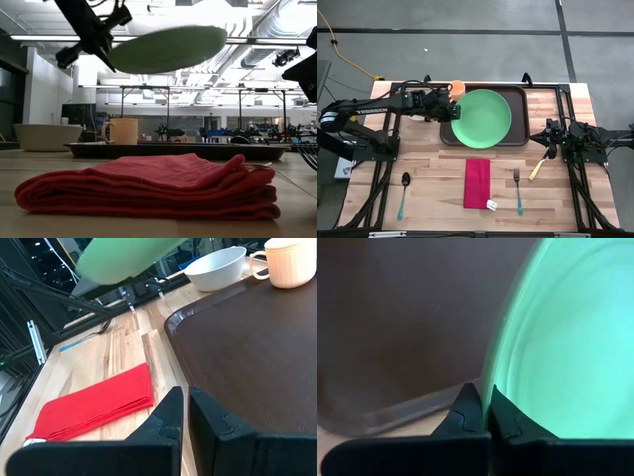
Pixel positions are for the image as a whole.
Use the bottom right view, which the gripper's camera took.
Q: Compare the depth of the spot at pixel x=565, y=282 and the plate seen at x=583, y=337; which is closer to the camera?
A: the spot at pixel x=565, y=282
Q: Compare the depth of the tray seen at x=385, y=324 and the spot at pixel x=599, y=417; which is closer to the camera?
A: the spot at pixel x=599, y=417
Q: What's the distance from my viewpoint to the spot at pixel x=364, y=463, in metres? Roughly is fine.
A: about 0.03 metres
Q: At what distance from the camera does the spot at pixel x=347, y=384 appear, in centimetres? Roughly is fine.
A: about 23 centimetres
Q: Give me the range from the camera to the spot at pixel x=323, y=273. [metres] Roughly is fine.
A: about 0.21 metres
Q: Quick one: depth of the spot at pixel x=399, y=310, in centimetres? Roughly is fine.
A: about 26 centimetres
